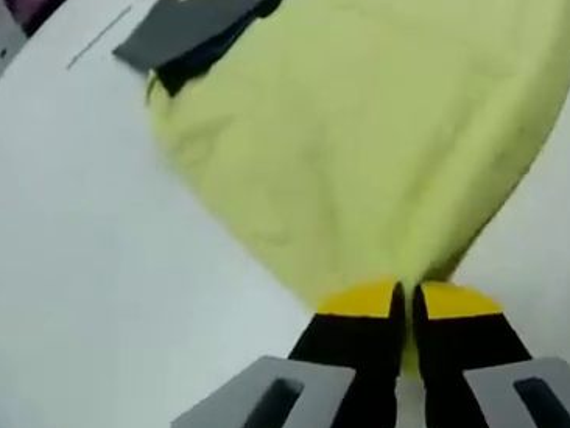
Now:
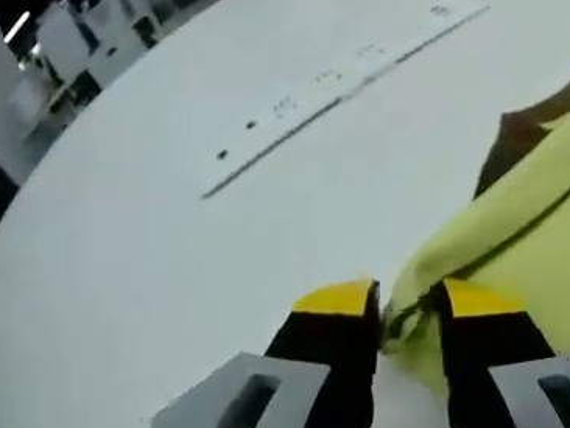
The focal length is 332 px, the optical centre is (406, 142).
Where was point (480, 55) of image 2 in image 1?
out of view
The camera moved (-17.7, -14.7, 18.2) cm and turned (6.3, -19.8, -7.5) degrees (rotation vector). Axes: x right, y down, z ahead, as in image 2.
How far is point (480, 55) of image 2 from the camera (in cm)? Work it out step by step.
Same point in image 1: out of view, so can't triangulate
Depth: about 24.3 cm
